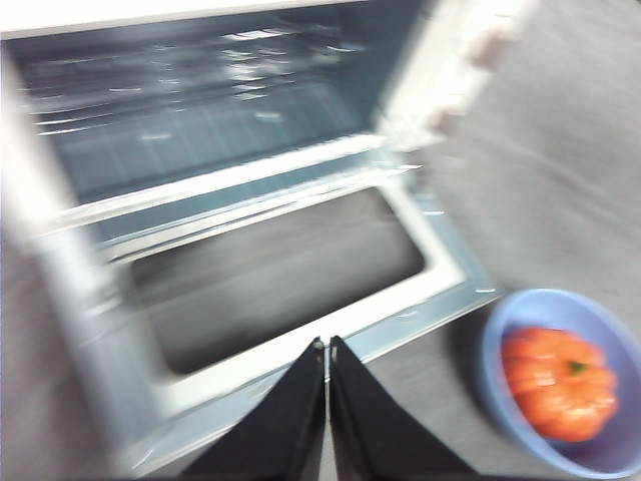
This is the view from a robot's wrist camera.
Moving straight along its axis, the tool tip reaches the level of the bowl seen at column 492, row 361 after 7.0 inches.
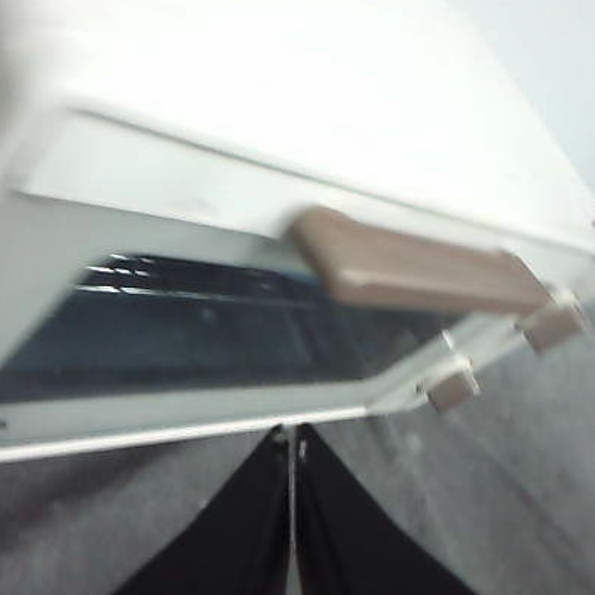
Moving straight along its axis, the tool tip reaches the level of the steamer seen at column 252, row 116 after 2.1 inches.
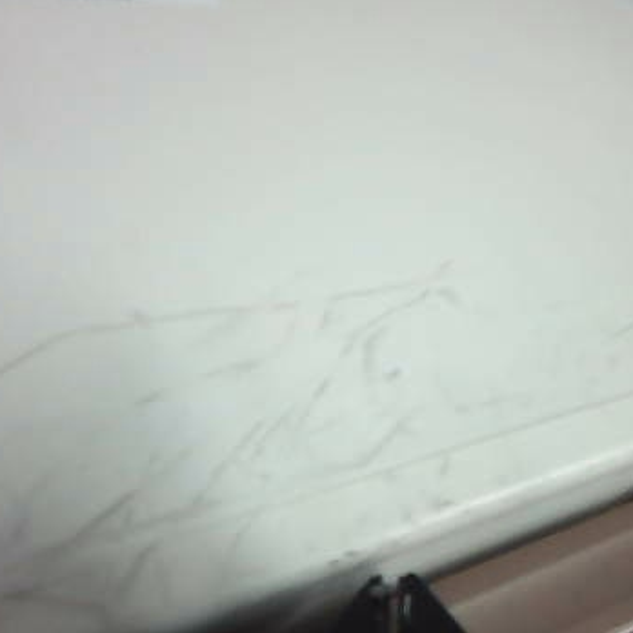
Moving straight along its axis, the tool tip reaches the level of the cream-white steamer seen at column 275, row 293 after 2.1 inches.
